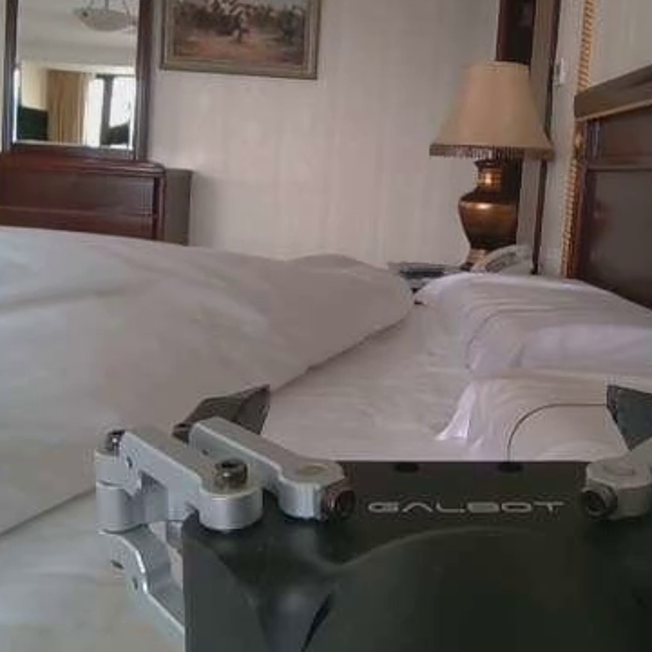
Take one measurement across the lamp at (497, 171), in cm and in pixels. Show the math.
Actual size ≈ 59.0 cm
Edge pixels: (466, 69), (516, 230)
Apparent size = √((516 − 466)² + (230 − 69)²) = 169 px
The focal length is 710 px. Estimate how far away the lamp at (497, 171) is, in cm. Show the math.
Distance from the camera = focal length × actual size ÷ apparent size = 710 × 59.0 ÷ 169 = 247.9 cm
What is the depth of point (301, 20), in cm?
367.9
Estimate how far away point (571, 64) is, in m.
2.343
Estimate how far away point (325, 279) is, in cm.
119.9
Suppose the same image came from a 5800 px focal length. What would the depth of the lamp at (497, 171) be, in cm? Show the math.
Distance from the camera = focal length × actual size ÷ apparent size = 5800 × 59.0 ÷ 169 = 2024.9 cm
